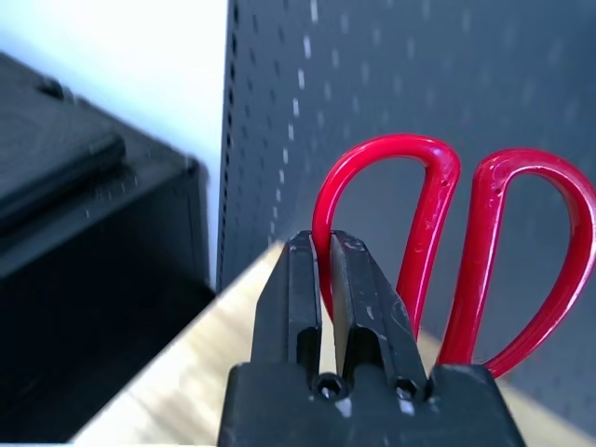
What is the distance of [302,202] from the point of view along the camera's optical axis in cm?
35.2

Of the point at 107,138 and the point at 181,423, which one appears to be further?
the point at 107,138

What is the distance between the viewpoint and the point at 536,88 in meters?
0.20

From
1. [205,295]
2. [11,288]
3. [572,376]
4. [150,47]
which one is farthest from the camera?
[205,295]

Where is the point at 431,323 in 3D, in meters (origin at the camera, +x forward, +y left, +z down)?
(0.340, -0.127, 0.096)

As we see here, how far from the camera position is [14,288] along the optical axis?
0.46 metres

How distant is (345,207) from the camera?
1.065 feet

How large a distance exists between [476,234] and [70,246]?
1.816 feet

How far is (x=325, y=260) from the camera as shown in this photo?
124 millimetres

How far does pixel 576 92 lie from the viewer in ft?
0.63

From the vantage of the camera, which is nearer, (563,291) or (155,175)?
(563,291)

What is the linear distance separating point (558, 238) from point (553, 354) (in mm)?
111

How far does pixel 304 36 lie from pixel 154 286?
637mm

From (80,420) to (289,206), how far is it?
0.68 meters

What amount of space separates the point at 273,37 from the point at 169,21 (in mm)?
310

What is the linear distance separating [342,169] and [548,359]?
289 mm

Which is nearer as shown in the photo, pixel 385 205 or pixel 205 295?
pixel 385 205

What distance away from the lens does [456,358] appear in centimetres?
10.6

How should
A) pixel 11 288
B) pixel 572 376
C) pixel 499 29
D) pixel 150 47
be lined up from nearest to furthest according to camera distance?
1. pixel 499 29
2. pixel 572 376
3. pixel 11 288
4. pixel 150 47

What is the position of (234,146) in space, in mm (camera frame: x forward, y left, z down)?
(367, 62, -75)

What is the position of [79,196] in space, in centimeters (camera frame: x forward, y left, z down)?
(56.0, 33.4, -3.8)

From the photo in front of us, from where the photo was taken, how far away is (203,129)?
1.954ft

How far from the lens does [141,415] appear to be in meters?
0.27
